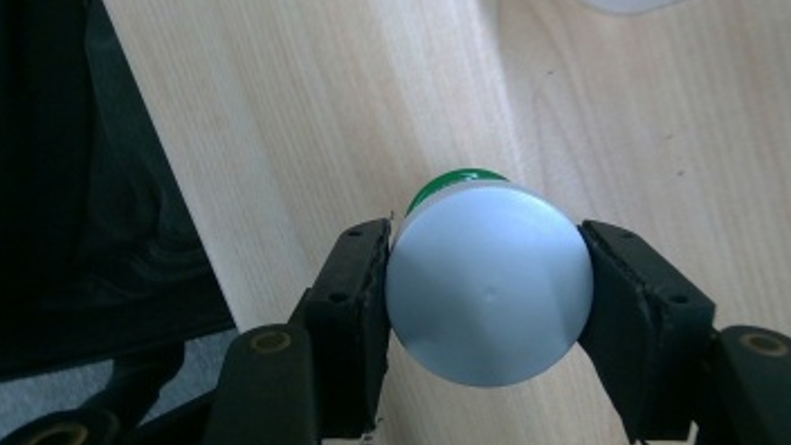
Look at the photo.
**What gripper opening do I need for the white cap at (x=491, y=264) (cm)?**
I'd estimate 4 cm.

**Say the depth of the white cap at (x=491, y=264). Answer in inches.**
3 in from the camera.

